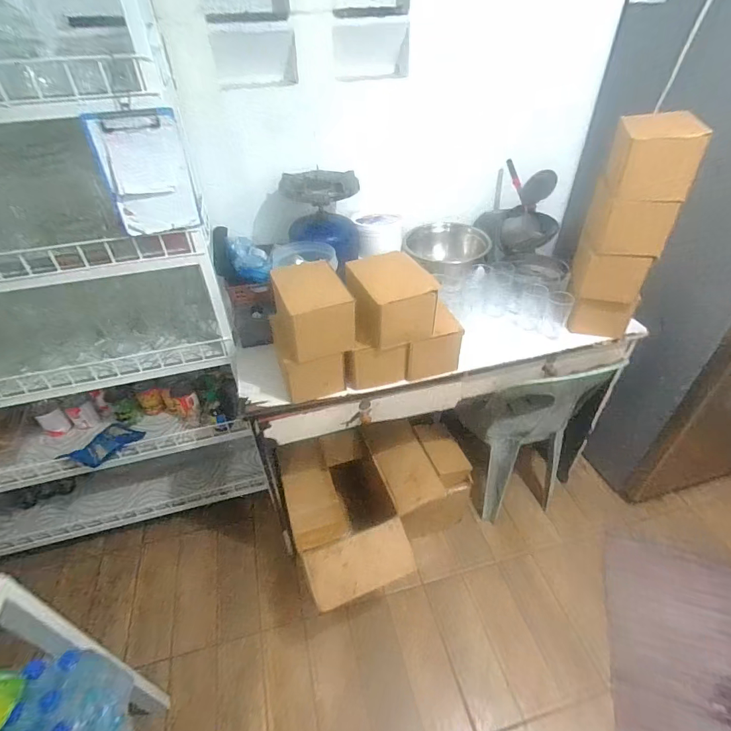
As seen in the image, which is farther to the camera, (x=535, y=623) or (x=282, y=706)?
(x=535, y=623)

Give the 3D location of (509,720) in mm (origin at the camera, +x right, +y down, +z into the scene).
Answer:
(408, 1003, 1173)

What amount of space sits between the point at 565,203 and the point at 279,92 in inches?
45.41

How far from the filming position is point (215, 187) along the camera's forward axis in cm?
118.9

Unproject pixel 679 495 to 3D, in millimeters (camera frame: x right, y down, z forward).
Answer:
(1300, 538, 1715)

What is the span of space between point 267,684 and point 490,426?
1.04 meters

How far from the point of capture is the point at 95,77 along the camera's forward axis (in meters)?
0.74

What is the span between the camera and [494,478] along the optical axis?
1502 mm

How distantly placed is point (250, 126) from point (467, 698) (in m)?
1.75

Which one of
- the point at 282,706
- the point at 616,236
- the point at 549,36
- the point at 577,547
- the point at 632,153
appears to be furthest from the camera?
the point at 577,547

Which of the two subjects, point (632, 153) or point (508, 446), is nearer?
point (632, 153)

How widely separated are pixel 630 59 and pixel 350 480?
1.54 meters

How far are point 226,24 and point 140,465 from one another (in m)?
1.45

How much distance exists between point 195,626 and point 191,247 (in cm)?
120.0

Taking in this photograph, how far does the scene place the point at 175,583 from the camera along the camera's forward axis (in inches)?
57.67

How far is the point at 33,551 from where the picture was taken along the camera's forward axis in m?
1.47

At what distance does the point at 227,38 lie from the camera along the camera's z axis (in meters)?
1.06

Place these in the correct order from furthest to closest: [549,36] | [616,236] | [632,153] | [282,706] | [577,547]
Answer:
[577,547] → [549,36] → [282,706] → [616,236] → [632,153]

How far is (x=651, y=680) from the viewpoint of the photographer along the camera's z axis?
1206 mm

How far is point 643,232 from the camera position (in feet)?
3.13

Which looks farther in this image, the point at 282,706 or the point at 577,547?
the point at 577,547

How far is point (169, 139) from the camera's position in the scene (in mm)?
813

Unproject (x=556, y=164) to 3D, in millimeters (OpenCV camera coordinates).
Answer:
(718, -755, 1558)
